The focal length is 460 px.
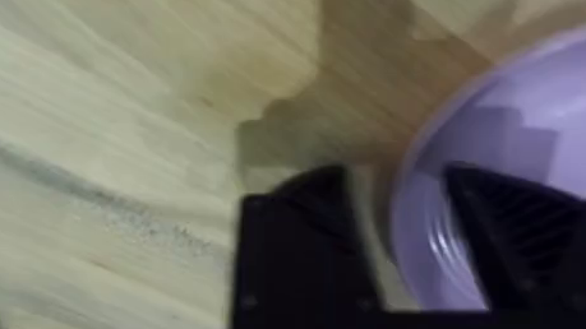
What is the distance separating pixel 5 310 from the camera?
0.243 m

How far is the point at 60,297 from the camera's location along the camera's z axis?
240 millimetres

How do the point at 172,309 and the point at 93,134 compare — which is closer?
the point at 93,134

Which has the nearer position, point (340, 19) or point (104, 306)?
point (340, 19)

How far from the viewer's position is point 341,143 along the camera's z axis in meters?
0.203

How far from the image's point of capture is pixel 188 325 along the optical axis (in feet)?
0.830

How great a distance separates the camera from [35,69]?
0.183m

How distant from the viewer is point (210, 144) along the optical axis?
0.661ft

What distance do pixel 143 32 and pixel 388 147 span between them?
11.1cm

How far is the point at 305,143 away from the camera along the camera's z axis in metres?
0.203

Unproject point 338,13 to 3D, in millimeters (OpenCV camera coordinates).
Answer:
(18, -58, 176)

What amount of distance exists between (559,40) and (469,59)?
0.037m

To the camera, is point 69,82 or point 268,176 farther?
point 268,176

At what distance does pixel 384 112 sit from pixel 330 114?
0.023m

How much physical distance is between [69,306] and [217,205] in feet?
0.332

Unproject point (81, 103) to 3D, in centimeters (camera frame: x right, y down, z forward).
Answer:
(-8.7, -2.5, 19.0)

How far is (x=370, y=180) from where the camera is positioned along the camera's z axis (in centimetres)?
21.2

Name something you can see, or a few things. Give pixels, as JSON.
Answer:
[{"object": "plate", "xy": [576, 158]}]
